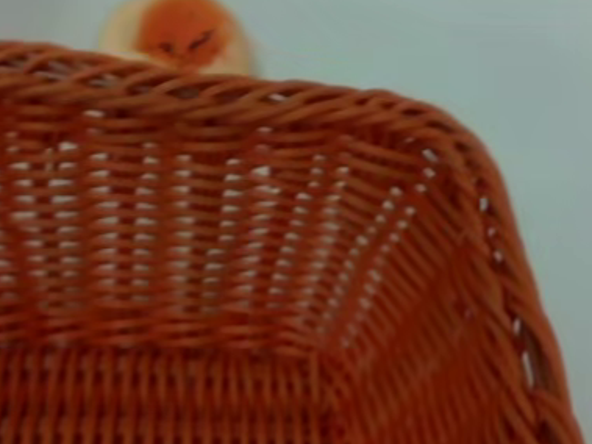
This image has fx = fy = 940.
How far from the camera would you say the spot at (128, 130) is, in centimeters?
26.4 centimeters
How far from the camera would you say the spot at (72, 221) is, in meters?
0.288 meters
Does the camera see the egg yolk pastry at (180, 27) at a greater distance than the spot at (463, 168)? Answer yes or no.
yes
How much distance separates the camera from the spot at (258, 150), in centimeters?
26.8 centimeters
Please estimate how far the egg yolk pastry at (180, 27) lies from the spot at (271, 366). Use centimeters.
14.8 centimeters
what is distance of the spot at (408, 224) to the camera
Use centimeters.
28.0 centimeters
